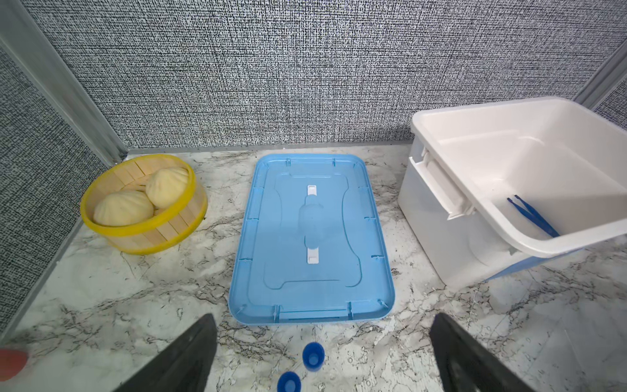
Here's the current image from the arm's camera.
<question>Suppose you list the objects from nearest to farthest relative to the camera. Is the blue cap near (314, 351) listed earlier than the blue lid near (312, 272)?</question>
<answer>Yes.</answer>
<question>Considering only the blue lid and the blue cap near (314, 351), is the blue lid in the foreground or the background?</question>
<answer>The background.</answer>
